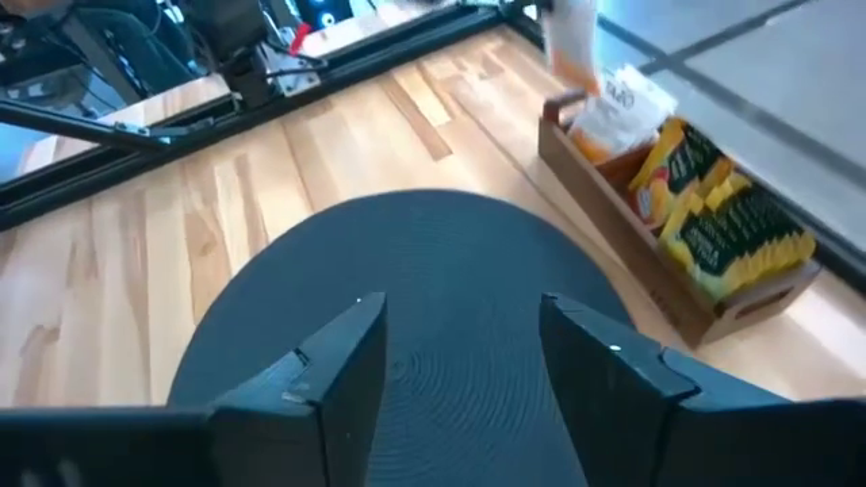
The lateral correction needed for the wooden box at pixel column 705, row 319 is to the right.
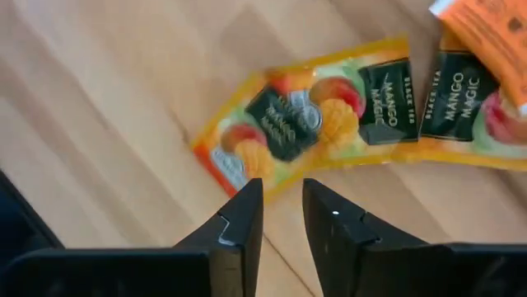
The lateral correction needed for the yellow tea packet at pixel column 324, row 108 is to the right.
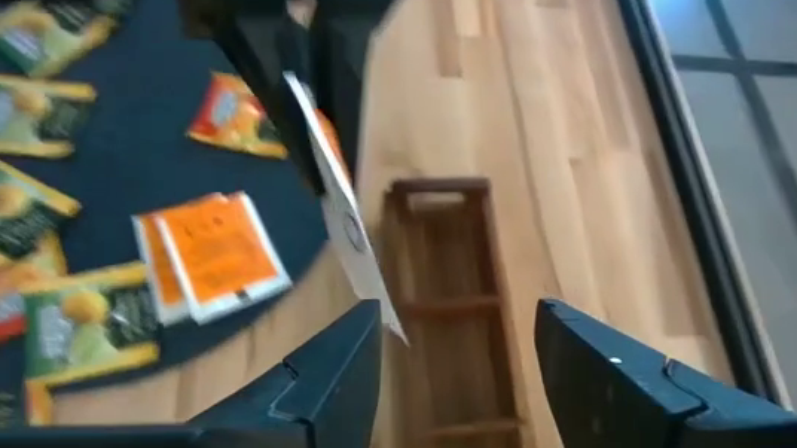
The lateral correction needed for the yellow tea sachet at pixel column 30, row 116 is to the left.
